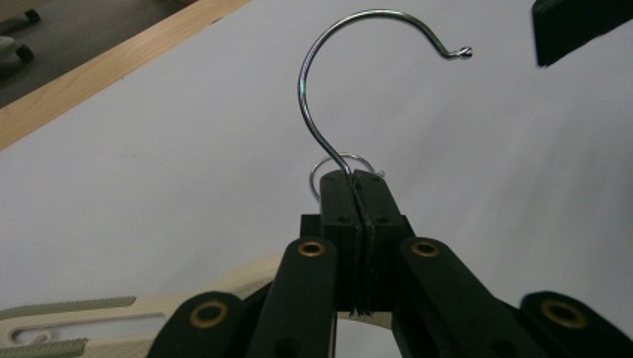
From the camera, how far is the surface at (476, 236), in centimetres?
20.4 centimetres

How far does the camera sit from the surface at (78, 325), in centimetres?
18.4 centimetres

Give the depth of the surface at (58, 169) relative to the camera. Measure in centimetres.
25.2 centimetres

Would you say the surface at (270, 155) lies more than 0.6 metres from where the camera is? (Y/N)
N

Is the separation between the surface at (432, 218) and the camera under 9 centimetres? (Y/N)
N

